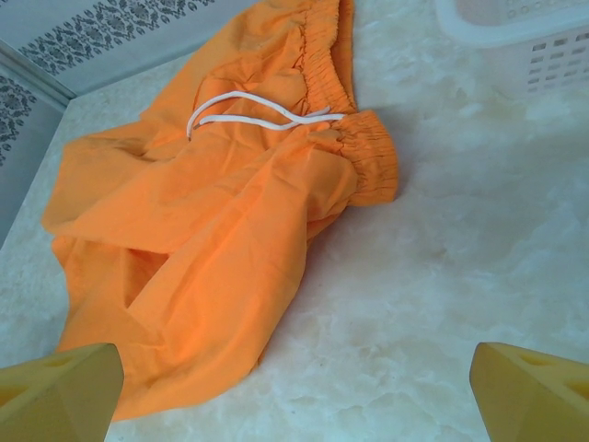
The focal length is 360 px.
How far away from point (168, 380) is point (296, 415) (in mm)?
112

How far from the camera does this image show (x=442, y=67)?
335 millimetres

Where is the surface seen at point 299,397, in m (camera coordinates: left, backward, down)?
(-0.004, -0.277, 0.132)

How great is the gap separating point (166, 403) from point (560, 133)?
14.58 inches

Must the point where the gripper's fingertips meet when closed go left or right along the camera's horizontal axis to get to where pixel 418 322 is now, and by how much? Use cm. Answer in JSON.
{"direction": "right", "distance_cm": 8.8}

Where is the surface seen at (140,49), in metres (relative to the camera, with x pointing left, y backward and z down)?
(0.275, -0.638, -0.312)

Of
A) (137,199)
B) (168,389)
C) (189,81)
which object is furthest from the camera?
(189,81)

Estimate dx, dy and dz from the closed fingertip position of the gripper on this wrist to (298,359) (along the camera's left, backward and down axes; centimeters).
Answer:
(-0.3, -19.6, 7.2)

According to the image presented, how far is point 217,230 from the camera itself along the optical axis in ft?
0.947

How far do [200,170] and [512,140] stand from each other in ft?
0.877

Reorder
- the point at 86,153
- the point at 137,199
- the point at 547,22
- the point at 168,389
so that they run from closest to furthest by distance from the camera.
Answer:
1. the point at 547,22
2. the point at 168,389
3. the point at 137,199
4. the point at 86,153

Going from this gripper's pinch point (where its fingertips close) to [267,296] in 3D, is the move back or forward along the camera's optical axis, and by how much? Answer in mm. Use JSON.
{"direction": "forward", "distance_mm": 165}

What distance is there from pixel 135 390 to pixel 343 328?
0.206 metres

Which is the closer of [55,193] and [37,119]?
[55,193]

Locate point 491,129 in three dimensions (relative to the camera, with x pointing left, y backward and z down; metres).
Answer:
(-0.158, -0.288, -0.077)

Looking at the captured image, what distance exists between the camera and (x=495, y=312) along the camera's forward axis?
0.237 metres

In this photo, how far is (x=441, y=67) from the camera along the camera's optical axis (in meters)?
0.335

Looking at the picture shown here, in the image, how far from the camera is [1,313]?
21.23 inches

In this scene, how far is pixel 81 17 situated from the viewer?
597 mm

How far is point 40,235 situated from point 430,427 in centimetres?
61.9

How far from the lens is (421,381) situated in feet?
0.794

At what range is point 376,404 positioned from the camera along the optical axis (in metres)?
0.249

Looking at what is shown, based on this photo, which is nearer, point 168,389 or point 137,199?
point 168,389

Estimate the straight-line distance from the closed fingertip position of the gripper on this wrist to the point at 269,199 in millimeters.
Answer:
175

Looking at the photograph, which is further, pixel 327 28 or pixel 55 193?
pixel 55 193

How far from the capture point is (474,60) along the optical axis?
12.63 inches

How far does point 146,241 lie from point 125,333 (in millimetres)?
108
